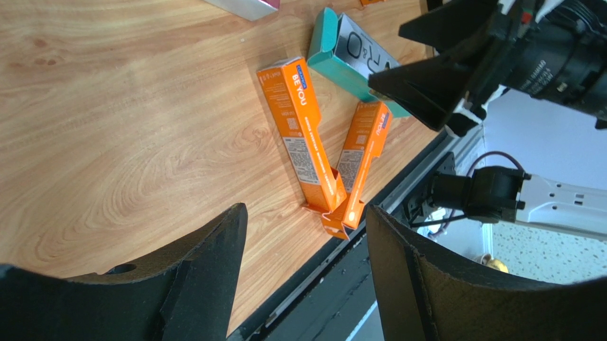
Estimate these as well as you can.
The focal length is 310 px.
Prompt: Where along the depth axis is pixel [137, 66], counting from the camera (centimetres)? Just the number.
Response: 22.2

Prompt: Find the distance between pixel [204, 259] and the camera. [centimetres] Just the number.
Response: 8.6

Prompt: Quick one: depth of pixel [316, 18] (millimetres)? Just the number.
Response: 338

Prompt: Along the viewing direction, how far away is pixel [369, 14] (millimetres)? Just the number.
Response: 403

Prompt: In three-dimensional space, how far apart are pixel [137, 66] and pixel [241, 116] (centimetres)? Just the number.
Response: 9.3

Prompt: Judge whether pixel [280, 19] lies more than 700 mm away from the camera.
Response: No

